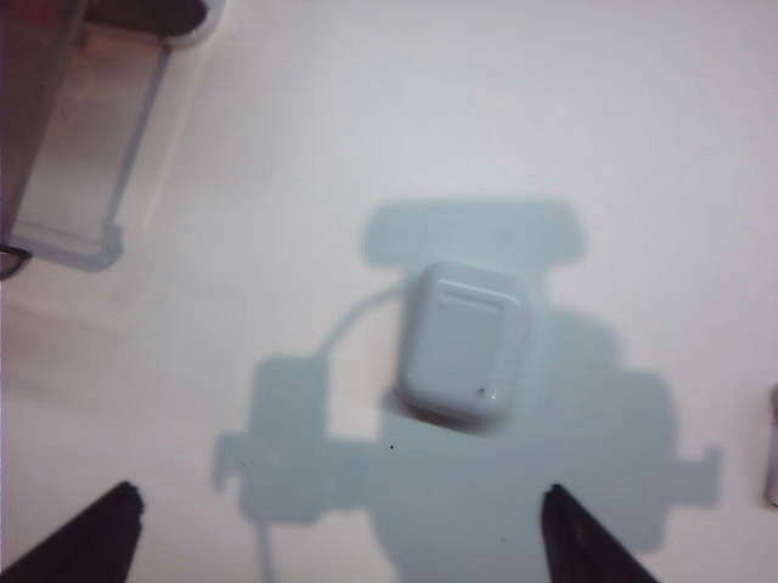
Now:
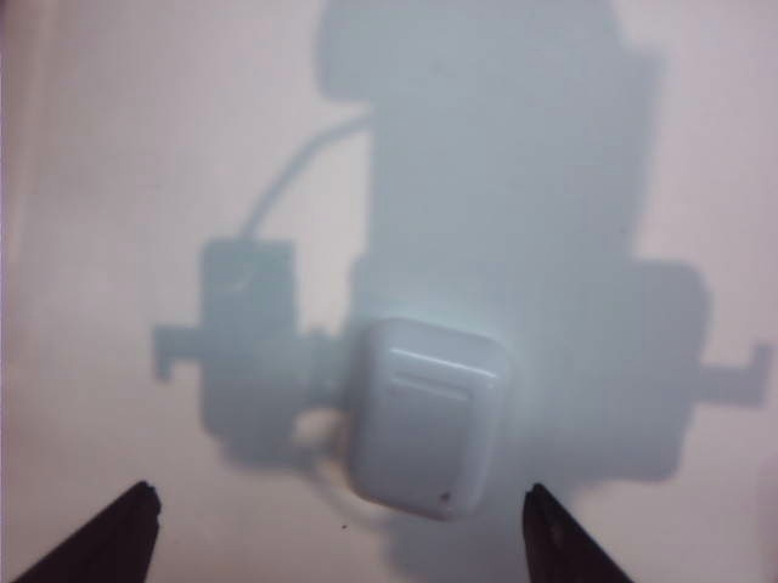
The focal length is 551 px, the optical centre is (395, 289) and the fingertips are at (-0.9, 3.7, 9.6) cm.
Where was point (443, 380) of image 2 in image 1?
[480, 298]
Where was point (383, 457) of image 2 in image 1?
[432, 357]
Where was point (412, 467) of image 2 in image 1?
[455, 366]
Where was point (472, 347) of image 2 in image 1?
[501, 285]
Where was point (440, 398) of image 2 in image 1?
[478, 312]
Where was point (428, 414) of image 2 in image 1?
[468, 324]
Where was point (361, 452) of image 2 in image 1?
[413, 357]
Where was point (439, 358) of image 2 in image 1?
[477, 284]
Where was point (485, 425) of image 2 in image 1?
[512, 333]
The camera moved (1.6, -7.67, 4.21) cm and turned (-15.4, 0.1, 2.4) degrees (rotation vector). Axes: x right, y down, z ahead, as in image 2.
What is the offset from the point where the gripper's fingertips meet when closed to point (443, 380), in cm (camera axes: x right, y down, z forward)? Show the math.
Match in image 1: (480, 298)
Lens distortion: small
With the camera's turn undone = (480, 298) rotated by (15.4, -0.1, -2.4) degrees = (479, 143)
Shift in y = 143 − 380 = -237 px
Pixels from centre = 143 − 289 = -146 px
Depth = (focal length × move down − pixels from centre × move ahead) / shift = (551 × (-7.67) − (-146) × 4.21) / (-237) = (-4226.17 − (-614.66)) / (-237) = -3611.51 / (-237) = 15.2 cm
Right of the camera = (x − centre x) × depth / focal length = (443 − 395) × 15.2 / 551 = 1.3 cm
Down from the camera = (y − centre y) × depth / focal length = (380 − 289) × 15.2 / 551 = 2.5 cm
Offset = (right, down, depth) − fingertips = (1.3, 2.5, 15.2) − (-0.9, 3.7, 9.6) = (2.2, -1.2, 5.6) cm
Between the fingers? no
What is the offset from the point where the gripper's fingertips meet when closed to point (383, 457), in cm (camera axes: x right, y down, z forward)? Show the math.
Match in image 1: (432, 357)
Lens distortion: small
With the camera's turn undone = (432, 357) rotated by (15.4, -0.1, -2.4) degrees = (431, 206)
Shift in y = 206 − 457 = -251 px
Pixels from centre = 206 − 289 = -83 px
Depth = (focal length × move down − pixels from centre × move ahead) / shift = (551 × (-7.67) − (-83) × 4.21) / (-251) = (-4226.17 − (-349.43)) / (-251) = -3876.74 / (-251) = 15.4 cm
Right of the camera = (x − centre x) × depth / focal length = (383 − 395) × 15.4 / 551 = -0.3 cm
Down from the camera = (y − centre y) × depth / focal length = (457 − 289) × 15.4 / 551 = 4.7 cm
Offset = (right, down, depth) − fingertips = (-0.3, 4.7, 15.4) − (-0.9, 3.7, 9.6) = (0.6, 1.0, 5.8) cm
Between the fingers? no
